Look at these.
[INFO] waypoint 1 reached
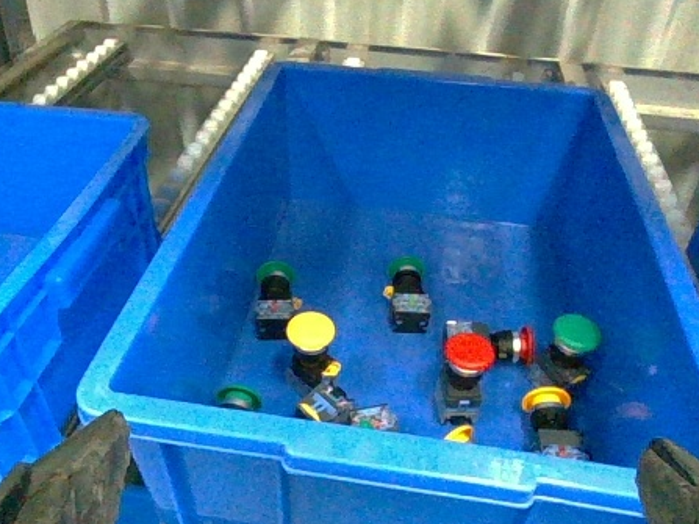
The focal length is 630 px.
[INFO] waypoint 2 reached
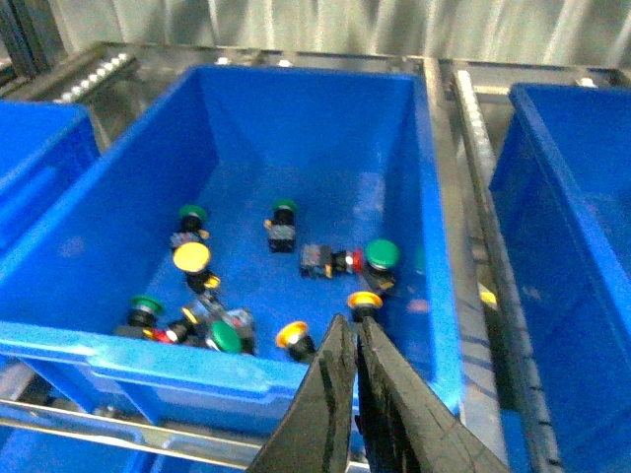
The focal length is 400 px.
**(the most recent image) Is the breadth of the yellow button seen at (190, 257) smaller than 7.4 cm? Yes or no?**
yes

